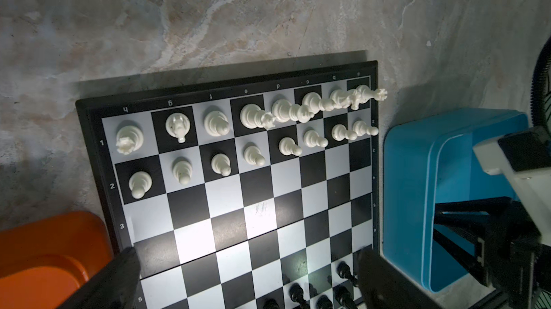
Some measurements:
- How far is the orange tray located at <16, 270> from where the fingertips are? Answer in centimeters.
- Roughly 13cm
